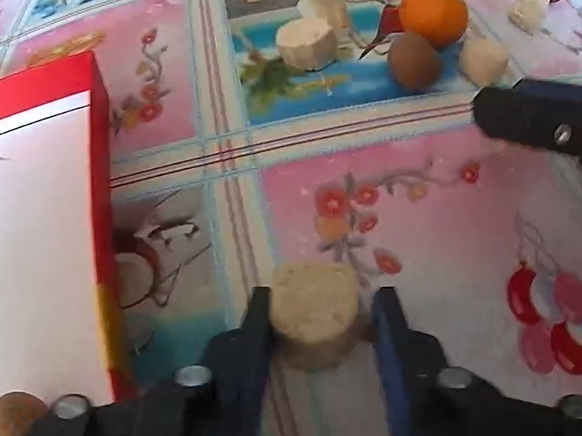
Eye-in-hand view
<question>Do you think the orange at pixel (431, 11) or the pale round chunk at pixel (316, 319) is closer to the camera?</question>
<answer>pale round chunk</answer>
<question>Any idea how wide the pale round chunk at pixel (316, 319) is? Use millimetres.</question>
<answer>24</answer>
